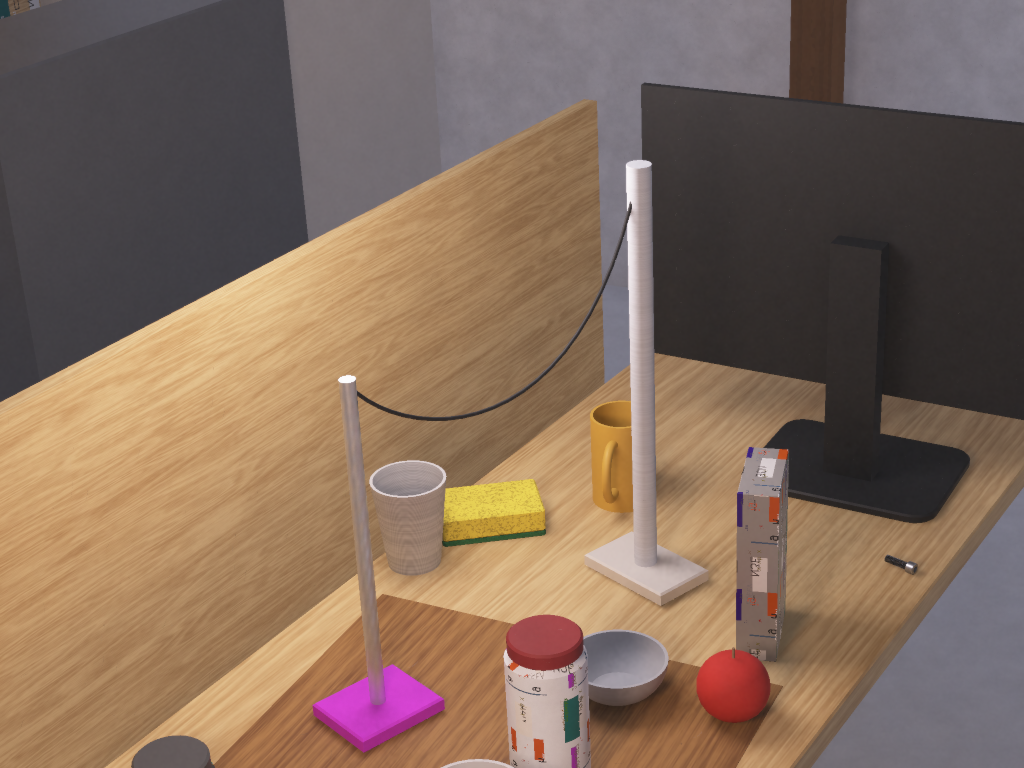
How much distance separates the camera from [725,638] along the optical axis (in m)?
1.692

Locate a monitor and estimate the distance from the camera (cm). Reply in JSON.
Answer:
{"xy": [843, 272], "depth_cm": 185.0}

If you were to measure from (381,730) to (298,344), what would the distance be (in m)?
0.518

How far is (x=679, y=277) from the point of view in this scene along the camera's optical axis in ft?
6.503

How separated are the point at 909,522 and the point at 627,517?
0.976 ft

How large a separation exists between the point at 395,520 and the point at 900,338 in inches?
22.36

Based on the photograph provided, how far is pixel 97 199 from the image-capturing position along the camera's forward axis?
2726mm

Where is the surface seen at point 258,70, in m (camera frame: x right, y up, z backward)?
(-0.427, 0.527, -2.981)

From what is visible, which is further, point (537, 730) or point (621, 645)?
point (621, 645)

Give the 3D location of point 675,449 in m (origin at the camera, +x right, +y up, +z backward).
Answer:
(0.189, -0.076, -2.045)

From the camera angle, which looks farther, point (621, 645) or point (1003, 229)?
point (1003, 229)

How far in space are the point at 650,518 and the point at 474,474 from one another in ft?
1.853

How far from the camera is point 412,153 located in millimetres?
3577

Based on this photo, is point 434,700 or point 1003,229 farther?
point 1003,229

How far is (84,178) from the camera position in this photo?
2694mm

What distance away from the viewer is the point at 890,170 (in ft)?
5.928

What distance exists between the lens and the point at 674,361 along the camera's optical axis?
226.1 cm

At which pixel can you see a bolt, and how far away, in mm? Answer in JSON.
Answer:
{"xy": [905, 565], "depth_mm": 1780}

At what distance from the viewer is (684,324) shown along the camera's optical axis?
2.004 metres
